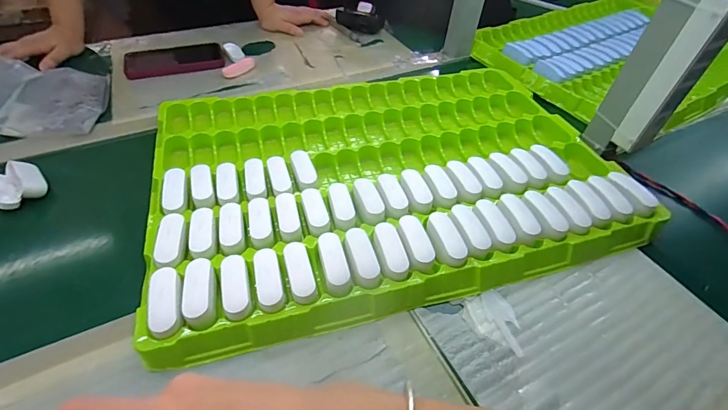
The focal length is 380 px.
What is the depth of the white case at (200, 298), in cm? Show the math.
Edges: (198, 258), (199, 330)
Real size ≈ 6.6 cm
Size in pixels = √((199 − 198)² + (330 − 258)²) = 72 px
Distance = focal length × real size / size in pixels = 380 × 6.6 / 72 = 34.8 cm
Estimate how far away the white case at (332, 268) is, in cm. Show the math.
Edges: (327, 232), (341, 296)
Real size ≈ 6.5 cm
Size in pixels = √((341 − 327)² + (296 − 232)²) = 66 px
Distance = focal length × real size / size in pixels = 380 × 6.5 / 66 = 37.4 cm
